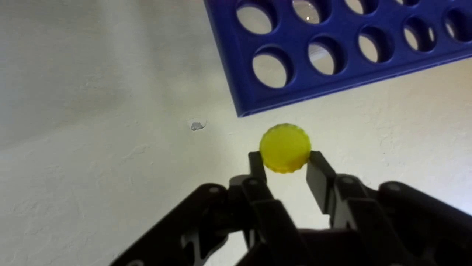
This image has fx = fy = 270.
* **estimated width of the round yellow plastic chip at (284, 146) (m):** 0.030
